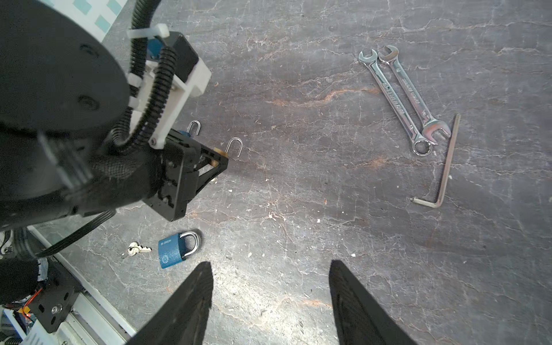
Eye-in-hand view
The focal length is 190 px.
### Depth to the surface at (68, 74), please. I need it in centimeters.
8 cm

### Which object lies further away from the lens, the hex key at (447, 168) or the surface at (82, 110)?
The hex key at (447, 168)

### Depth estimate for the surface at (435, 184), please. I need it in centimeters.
23 cm

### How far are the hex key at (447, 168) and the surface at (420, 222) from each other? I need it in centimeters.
7 cm

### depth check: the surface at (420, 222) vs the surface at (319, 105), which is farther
The surface at (319, 105)

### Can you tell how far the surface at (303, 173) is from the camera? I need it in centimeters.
27 cm

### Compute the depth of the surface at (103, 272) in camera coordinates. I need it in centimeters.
31 cm

